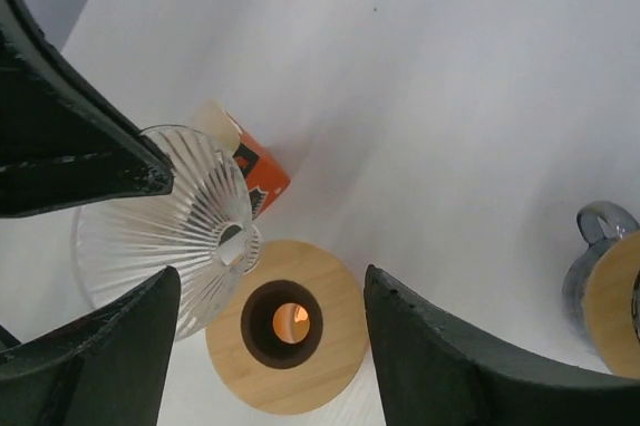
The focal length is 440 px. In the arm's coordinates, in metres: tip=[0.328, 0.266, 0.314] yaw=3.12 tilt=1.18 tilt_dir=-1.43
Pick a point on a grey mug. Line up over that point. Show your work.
Grey mug: at (621, 224)
Where the gripper would land: (355, 308)
Offset right in the image: about 0.175 m
Offset up in the image: about 0.056 m
Image right, in the arm's axes = (cos(yaw), sin(yaw)) = (cos(3.12), sin(3.12)) = (-1.000, 0.022)
Image up, in the arm's axes = (-sin(yaw), cos(yaw)) = (-0.022, -1.000)
Move = offset right * image right + offset up * image up = 0.175 * (-1.000, 0.022) + 0.056 * (-0.022, -1.000) = (-0.176, -0.052) m
Goal = tip + move = (0.328, 0.266) + (-0.176, -0.052) = (0.152, 0.214) m
Distance to move = sqrt((-0.176)^2 + (-0.052)^2) = 0.184 m
Lined up before the move (within 0.02 m)? 0.184 >= 0.02, so no
